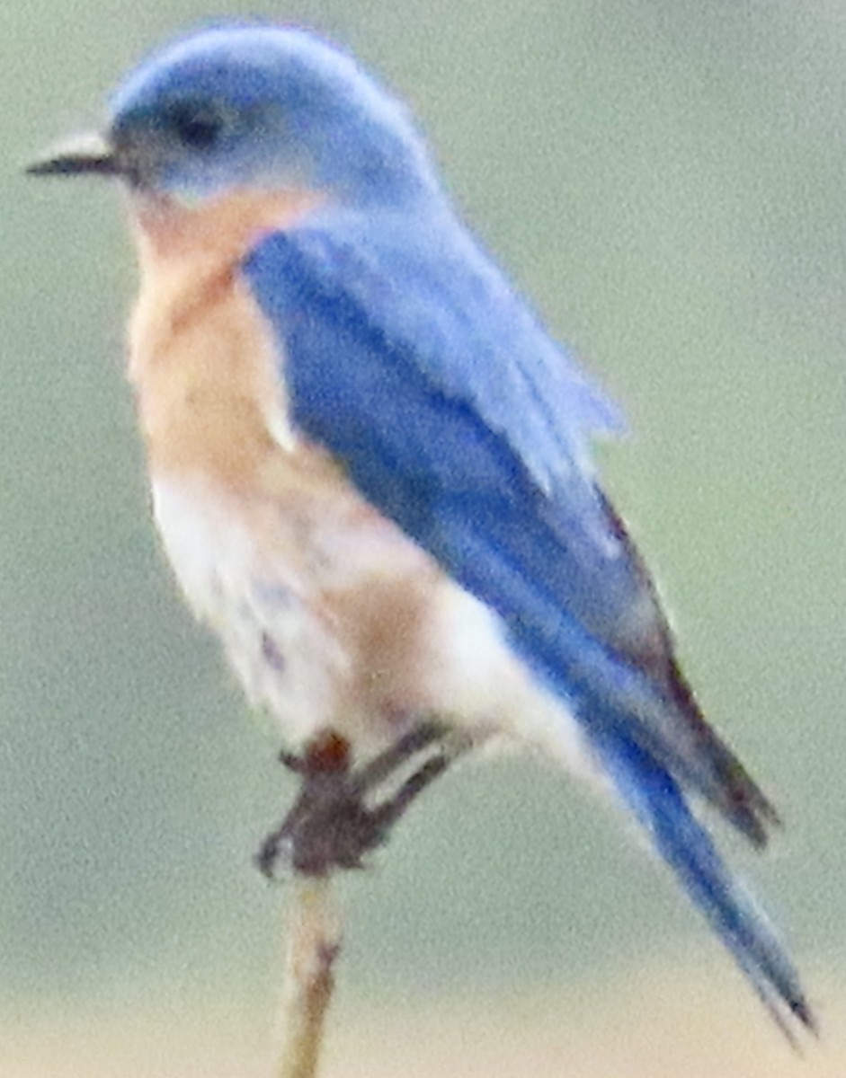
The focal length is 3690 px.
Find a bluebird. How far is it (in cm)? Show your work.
Location: (393, 463)
Endpoints: (151, 63), (786, 1029)
Size in pixels = √((786 − 151)² + (1029 − 63)²) = 1156 px
Real size ≈ 14.9 cm
Depth = focal length × real size / size in pixels = 3690 × 14.9 / 1156 = 47.6 cm
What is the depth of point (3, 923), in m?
0.546
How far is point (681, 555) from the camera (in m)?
0.539
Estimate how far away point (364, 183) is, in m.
0.483
